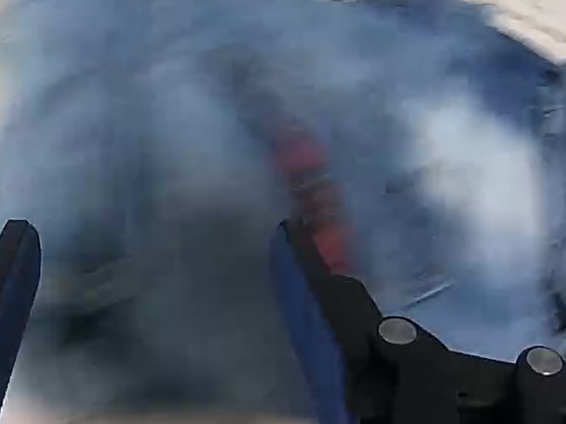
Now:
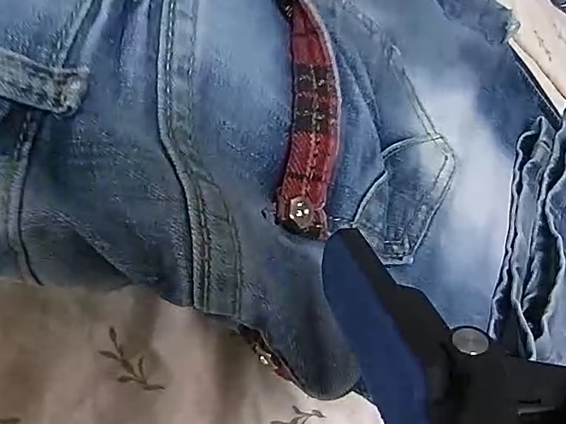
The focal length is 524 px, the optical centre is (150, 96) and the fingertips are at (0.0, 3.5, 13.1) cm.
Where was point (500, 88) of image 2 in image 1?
[496, 76]
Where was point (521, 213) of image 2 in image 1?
[553, 186]
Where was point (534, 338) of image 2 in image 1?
out of view
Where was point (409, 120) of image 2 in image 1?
[411, 159]
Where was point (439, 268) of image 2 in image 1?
[484, 278]
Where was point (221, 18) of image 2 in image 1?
[216, 162]
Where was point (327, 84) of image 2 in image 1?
[326, 178]
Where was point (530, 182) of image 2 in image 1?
[554, 153]
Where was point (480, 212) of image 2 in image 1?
[511, 207]
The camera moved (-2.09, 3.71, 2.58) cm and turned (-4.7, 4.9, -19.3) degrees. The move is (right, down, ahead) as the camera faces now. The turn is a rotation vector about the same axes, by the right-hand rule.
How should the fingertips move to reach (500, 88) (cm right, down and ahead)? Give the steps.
Same point in image 1: (496, 76)
Lens distortion: noticeable, but triangulation still works here
Corrected for the turn = (496, 76) rotated by (4.7, -4.9, 19.3) degrees = (430, 138)
Shift in x = 430 - 500 = -70 px
Pixels from centre = 430 - 150 = 280 px
Depth = (focal length * move right - pixels from centre * move ahead) / shift = (524 * (-2.09) - 280 * 2.58) / (-70) = (-1095.16 - 722.4) / (-70) = -1817.56 / (-70) = 26.0 cm
Right of the camera ≈ 20.7 cm
Down from the camera ≈ -0.5 cm
Offset = (right, down, depth) - fingertips = (20.7, -0.5, 26.0) - (0.0, 3.5, 13.1) = (20.7, -4.0, 12.9) cm
Between the fingers? no
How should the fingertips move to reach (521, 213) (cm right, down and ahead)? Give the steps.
Same point in image 1: (553, 186)
Lens distortion: noticeable, but triangulation still works here
Corrected for the turn = (553, 186) rotated by (4.7, -4.9, 19.3) degrees = (439, 250)
Shift in x = 439 - 521 = -82 px
Pixels from centre = 439 - 150 = 289 px
Depth = (focal length * move right - pixels from centre * move ahead) / shift = (524 * (-2.09) - 289 * 2.58) / (-82) = (-1095.16 - 745.62) / (-82) = -1840.78 / (-82) = 22.4 cm
Right of the camera ≈ 19.8 cm
Down from the camera ≈ 6.2 cm
Offset = (right, down, depth) - fingertips = (19.8, 6.2, 22.4) - (0.0, 3.5, 13.1) = (19.8, 2.7, 9.3) cm
Between the fingers? no
